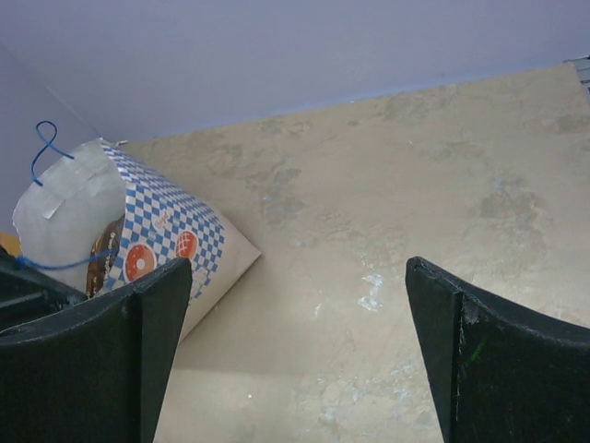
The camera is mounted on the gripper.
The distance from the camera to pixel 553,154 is 56.9 centimetres.
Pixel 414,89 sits 74.3 centimetres from the camera.
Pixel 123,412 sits 9.3 centimetres from the camera.
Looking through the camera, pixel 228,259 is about 56.5 centimetres away.
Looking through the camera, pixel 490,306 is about 9.1 centimetres away.
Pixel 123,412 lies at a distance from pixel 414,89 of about 78.1 centimetres.
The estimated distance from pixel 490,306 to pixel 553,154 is 60.9 centimetres.
